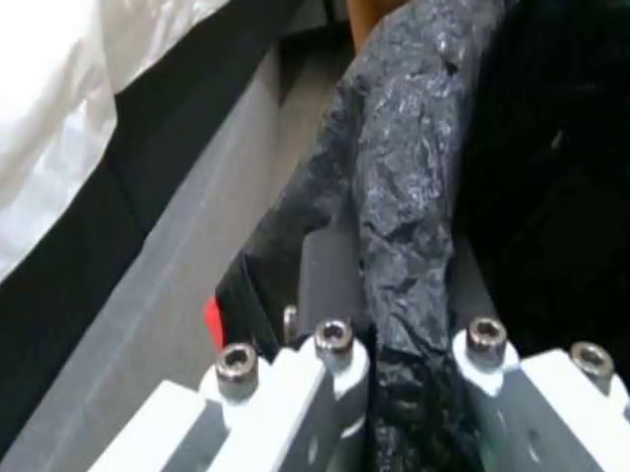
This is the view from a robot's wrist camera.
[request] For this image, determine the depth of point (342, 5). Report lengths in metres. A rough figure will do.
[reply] Approximately 1.32 metres.
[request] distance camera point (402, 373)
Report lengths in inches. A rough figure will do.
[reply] That's 4 inches.
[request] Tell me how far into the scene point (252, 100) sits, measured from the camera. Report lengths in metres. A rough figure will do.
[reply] It's roughly 0.81 metres from the lens.
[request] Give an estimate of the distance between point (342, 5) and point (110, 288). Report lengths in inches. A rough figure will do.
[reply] roughly 40 inches
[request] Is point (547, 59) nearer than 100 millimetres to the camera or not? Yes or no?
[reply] No.
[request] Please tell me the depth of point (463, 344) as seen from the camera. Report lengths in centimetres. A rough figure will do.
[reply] Its depth is about 9 centimetres.
